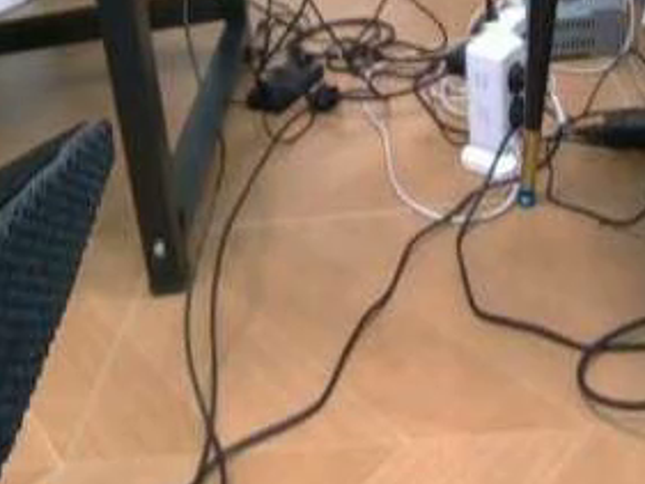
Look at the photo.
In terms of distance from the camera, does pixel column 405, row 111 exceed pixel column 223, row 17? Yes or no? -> No.
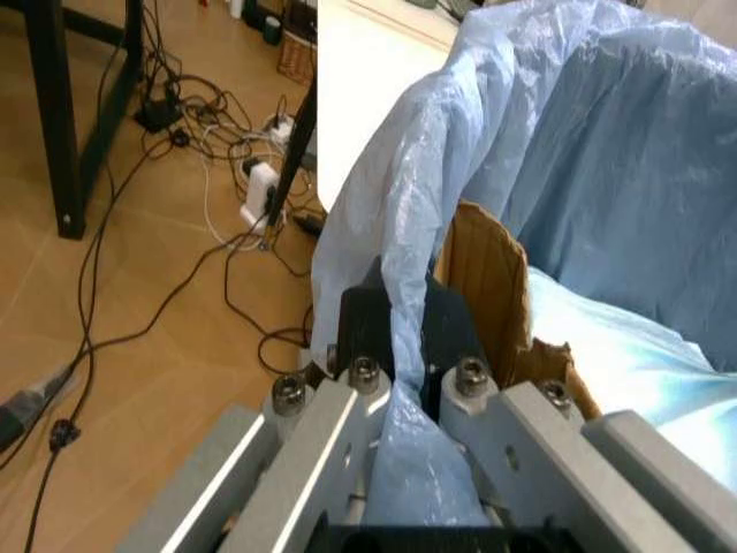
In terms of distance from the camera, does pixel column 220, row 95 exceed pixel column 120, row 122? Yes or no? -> Yes.
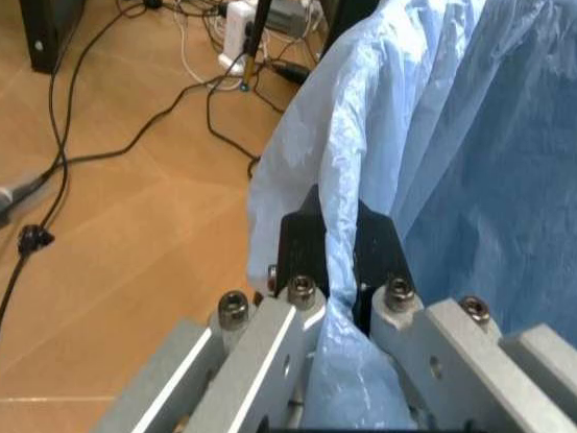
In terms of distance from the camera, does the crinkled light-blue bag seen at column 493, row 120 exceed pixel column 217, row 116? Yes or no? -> No.
